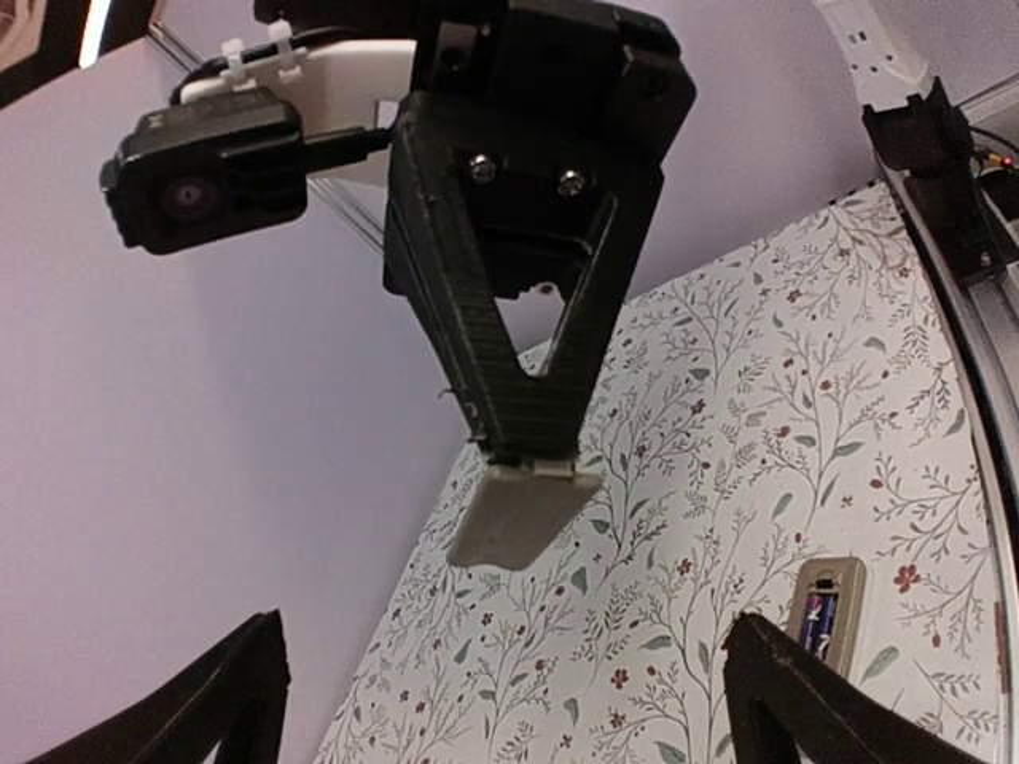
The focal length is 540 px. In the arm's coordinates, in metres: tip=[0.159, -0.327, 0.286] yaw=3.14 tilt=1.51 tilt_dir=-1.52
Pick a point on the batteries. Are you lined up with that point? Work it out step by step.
Batteries: pixel (817, 615)
Going straight down, the gripper lands: below the picture
Error right in the picture ≈ 0.025 m
Error up in the picture ≈ 0.111 m
Picture right, in the arm's axes = (cos(yaw), sin(yaw)) = (cos(3.14), sin(3.14)) = (-1.000, 0.002)
Picture up, in the arm's axes = (-sin(yaw), cos(yaw)) = (-0.002, -1.000)
Move = error right × picture right + error up × picture up = 0.025 × (-1.000, 0.002) + 0.111 × (-0.002, -1.000) = (-0.025, -0.111) m
Target = tip + move = (0.159, -0.327) + (-0.025, -0.111) = (0.134, -0.438) m
Length of the move = √((-0.025)² + (-0.111)²) = 0.114 m
Lined up (within 0.02 m)? 0.114 ≥ 0.02, so no
